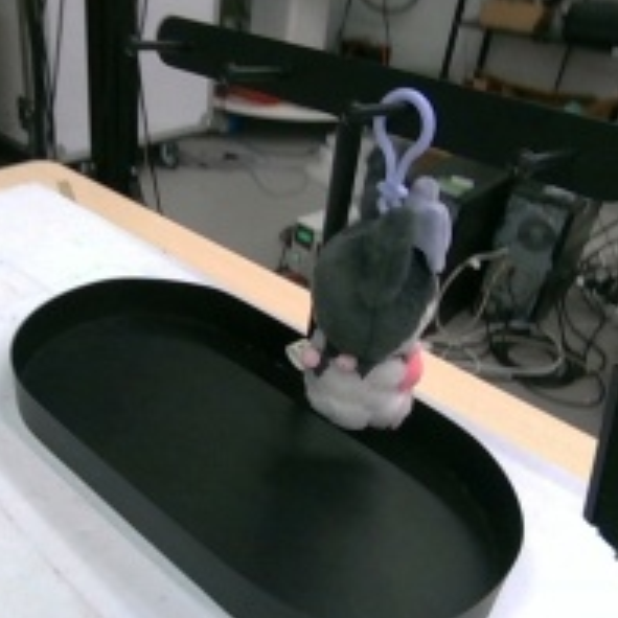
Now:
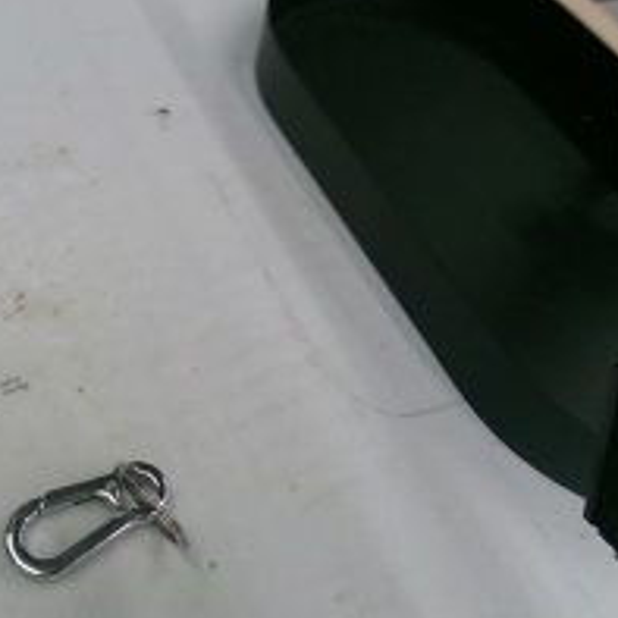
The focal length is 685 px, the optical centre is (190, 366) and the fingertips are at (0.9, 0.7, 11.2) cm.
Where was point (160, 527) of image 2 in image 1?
out of view
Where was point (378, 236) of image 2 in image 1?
[135, 514]
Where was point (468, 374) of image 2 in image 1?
[234, 602]
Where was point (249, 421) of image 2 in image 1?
out of view
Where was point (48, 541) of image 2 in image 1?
out of view
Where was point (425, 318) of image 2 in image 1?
[189, 566]
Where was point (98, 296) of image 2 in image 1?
out of view
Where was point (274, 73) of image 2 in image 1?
[28, 407]
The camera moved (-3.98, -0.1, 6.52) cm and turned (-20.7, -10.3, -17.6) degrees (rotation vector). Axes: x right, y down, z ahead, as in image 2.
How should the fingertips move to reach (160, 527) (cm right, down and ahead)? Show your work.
In image 1: out of view, so can't triangulate
Estimated depth: about 19.8 cm
Right of the camera = (x - centre x) * depth / focal length = (160 - 190) * 19.8 / 685 = -0.9 cm
Down from the camera = (y - centre y) * depth / focal length = (527 - 366) * 19.8 / 685 = 4.7 cm
Offset = (right, down, depth) - fingertips = (-0.9, 4.7, 19.8) - (0.9, 0.7, 11.2) = (-1.8, 4.0, 8.6) cm
If I closed now, would that point be between the fingertips? no
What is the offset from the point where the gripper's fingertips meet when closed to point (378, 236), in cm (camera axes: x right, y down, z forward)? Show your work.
In image 1: (135, 514)
Lens distortion: small
With the camera's turn undone = (135, 514) rotated by (20.7, 10.3, 17.6) degrees = (254, 262)
Disparity in x = 254 - 378 = -124 px
Pixels from centre = 254 - 190 = 64 px
Depth = (focal length * move right - pixels from centre * move ahead) / disparity = (685 * (-3.98) - 64 * 6.52) / (-124) = (-2726.3 - 417.28) / (-124) = -3143.58 / (-124) = 25.4 cm
Right of the camera = (x - centre x) * depth / focal length = (378 - 190) * 25.4 / 685 = 7.0 cm
Down from the camera = (y - centre y) * depth / focal length = (236 - 366) * 25.4 / 685 = -4.8 cm
Offset = (right, down, depth) - fingertips = (7.0, -4.8, 25.4) - (0.9, 0.7, 11.2) = (6.1, -5.5, 14.2) cm
If I closed now, would that point be between the fingertips? no
